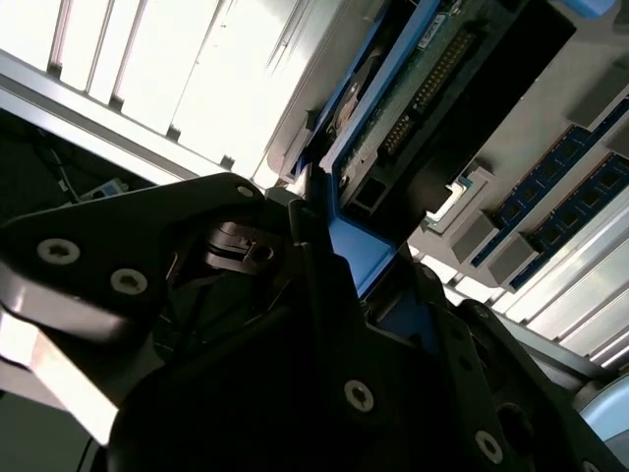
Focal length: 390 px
Could you tell me how long the grey block at pixel column 516, row 255 is in the real world? [inches] Leave out the unit. 1.3
Along the viewing direction, how far away is the grey block at pixel column 516, row 255? [inches] Leave out the unit. 10.9
